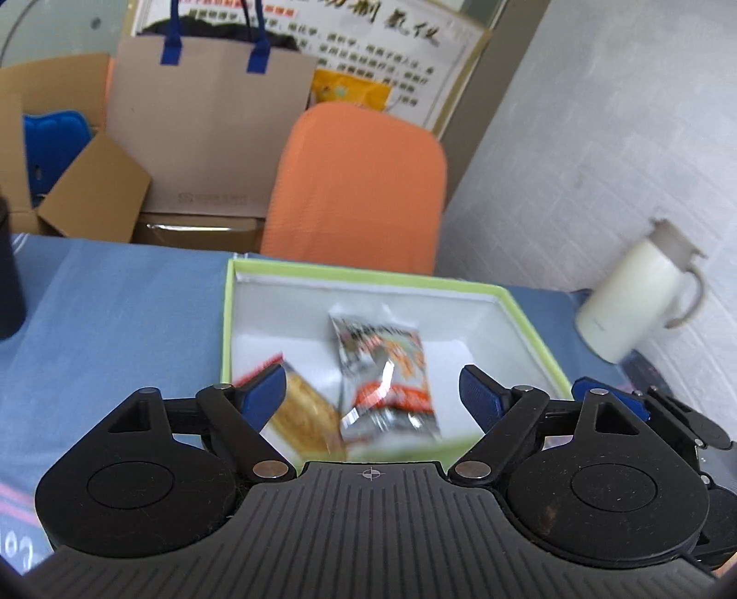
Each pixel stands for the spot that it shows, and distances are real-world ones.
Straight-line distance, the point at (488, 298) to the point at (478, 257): 68 cm.
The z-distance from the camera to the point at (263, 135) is 63 cm.
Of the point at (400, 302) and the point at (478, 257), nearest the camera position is the point at (400, 302).
